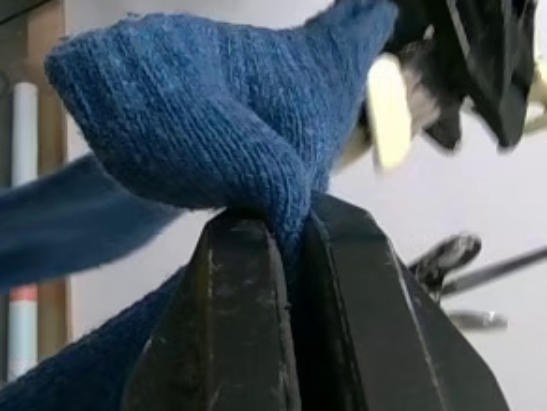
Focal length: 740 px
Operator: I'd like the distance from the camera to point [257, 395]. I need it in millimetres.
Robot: about 63 millimetres
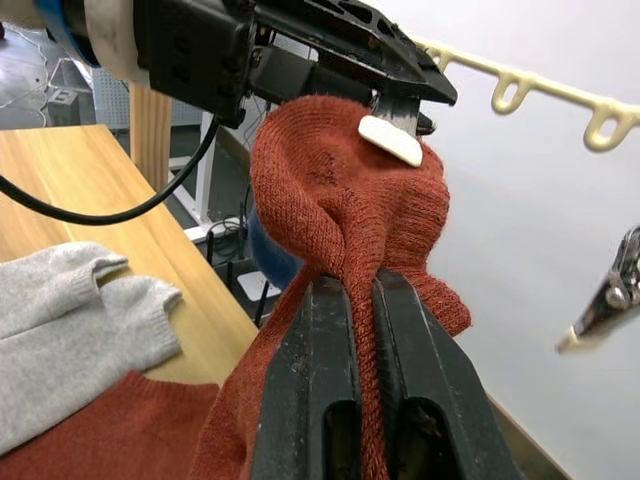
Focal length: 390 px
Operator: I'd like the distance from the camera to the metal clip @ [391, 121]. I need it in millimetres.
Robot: about 132 millimetres
